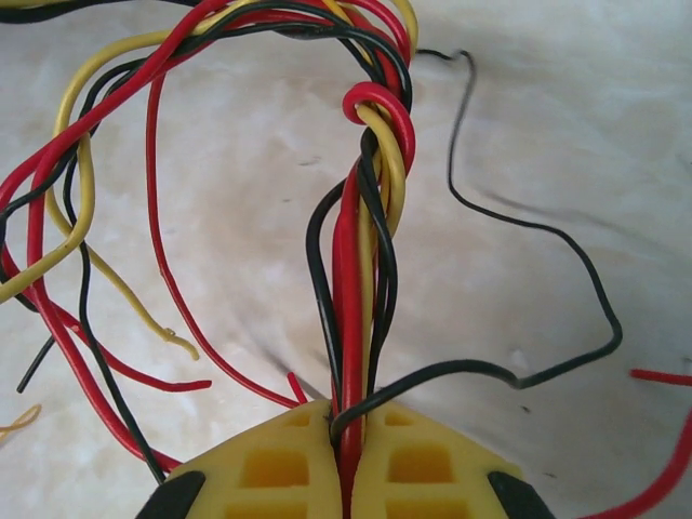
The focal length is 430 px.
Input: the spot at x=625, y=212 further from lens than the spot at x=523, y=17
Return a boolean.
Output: false
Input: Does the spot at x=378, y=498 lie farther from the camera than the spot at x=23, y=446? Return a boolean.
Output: false
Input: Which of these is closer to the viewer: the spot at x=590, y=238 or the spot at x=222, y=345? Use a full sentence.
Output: In the comparison between the spot at x=590, y=238 and the spot at x=222, y=345, the closer to the camera is the spot at x=590, y=238.
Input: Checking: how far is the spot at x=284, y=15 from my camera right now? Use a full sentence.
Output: The spot at x=284, y=15 is at a depth of 109 mm.
